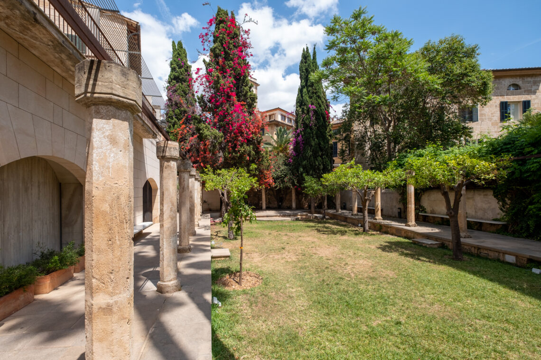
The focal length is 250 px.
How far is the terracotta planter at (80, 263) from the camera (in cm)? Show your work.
Endpoints: (79, 257), (79, 272)
Physical span ≈ 32.9 cm
Apparent span = 272 - 257 = 15 px
Distance = focal length · physical span / apparent span = 250 · 32.9 / 15 = 548.3 cm
